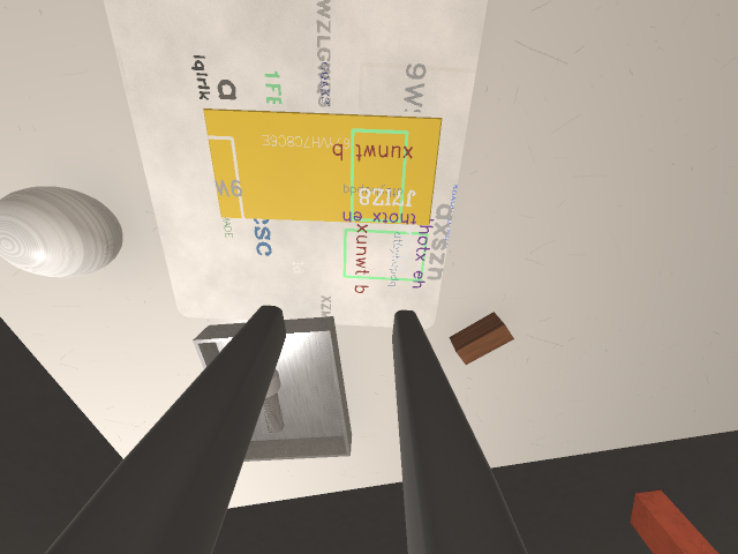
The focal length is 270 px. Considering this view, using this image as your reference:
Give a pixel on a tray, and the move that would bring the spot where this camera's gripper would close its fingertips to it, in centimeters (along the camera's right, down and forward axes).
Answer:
(298, 391), offset (-6.2, 10.1, 17.3)

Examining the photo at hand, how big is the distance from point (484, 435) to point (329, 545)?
2.03 m

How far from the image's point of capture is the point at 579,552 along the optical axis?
5.441 ft

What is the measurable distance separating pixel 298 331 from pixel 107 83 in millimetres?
219

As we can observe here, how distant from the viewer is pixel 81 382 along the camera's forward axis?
28.1 centimetres

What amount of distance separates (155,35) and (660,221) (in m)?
0.39

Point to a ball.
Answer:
(58, 232)

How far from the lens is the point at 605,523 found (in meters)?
1.55

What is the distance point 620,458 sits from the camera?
4.410ft

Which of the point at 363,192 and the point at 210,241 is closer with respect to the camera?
the point at 363,192

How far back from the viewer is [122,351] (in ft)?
0.87

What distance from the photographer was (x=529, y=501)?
1.48m

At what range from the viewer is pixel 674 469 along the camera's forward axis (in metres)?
1.37

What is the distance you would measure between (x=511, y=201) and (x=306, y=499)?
1.87m

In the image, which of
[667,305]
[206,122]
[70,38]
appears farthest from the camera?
[667,305]

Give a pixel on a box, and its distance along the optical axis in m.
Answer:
(323, 165), 0.148 m

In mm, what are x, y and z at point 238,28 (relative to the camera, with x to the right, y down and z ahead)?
(-83, -158, 170)

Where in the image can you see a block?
[481, 338]

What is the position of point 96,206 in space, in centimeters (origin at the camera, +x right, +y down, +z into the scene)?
(-19.2, -5.0, 18.9)

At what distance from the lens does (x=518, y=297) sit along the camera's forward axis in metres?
0.24

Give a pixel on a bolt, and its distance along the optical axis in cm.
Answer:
(273, 406), 26.2 cm

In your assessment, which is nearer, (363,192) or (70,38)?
(363,192)
